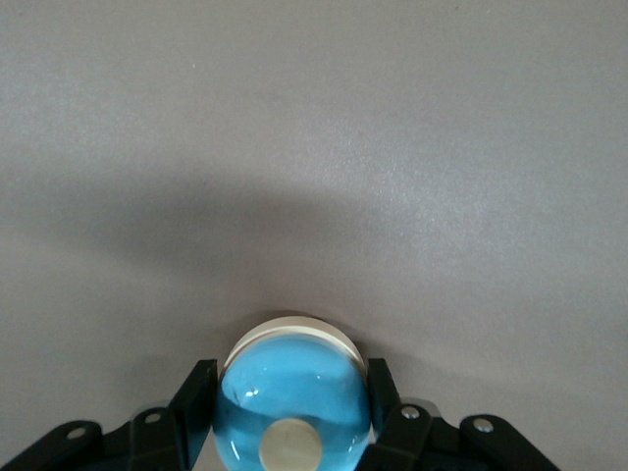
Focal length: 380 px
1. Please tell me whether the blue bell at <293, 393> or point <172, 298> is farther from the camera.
point <172, 298>
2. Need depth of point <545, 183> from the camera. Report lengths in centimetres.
~15.9 cm
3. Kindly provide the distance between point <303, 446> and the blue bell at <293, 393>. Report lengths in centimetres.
~1.5 cm
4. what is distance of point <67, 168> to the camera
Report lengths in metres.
~0.163 m
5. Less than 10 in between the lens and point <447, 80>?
yes
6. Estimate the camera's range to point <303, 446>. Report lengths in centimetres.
~11.5 cm
